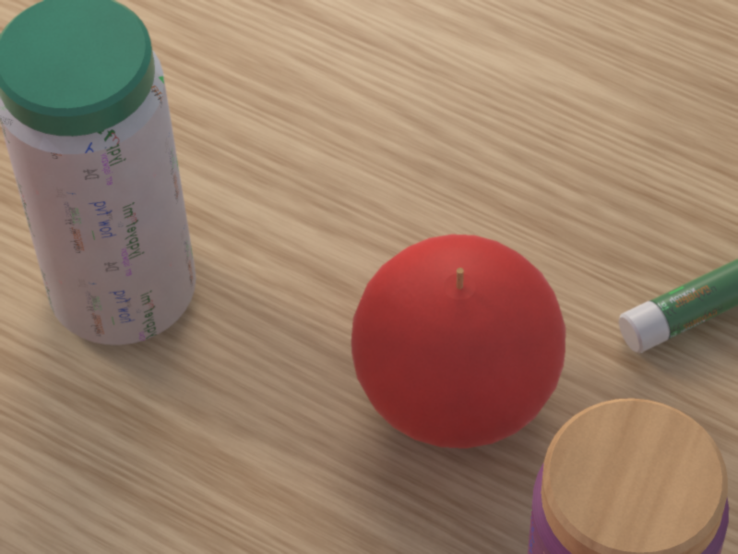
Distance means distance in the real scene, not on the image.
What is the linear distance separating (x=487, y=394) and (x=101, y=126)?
168 mm

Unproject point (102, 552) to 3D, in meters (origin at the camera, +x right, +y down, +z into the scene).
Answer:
(-0.100, 0.103, 0.781)

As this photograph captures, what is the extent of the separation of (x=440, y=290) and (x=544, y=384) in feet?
0.17

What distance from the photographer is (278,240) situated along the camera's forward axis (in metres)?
0.86

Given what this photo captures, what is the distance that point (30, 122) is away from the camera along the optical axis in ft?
2.35

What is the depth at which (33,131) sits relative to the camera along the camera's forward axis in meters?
0.72

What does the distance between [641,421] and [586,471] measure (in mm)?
25

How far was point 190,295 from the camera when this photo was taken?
83.4cm

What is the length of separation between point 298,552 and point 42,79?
20.1 cm

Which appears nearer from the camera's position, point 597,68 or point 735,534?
point 735,534

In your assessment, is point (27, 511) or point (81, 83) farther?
point (27, 511)

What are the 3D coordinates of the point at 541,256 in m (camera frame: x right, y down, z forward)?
(0.071, -0.009, 0.851)

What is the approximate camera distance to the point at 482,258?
763 mm

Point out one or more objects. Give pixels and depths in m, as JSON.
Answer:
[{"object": "jar", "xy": [97, 168], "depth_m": 0.730}]

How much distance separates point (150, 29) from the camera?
36.39 inches

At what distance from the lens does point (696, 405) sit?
81.0 cm

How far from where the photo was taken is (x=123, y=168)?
736mm

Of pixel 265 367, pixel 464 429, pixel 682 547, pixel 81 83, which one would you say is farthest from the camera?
pixel 265 367
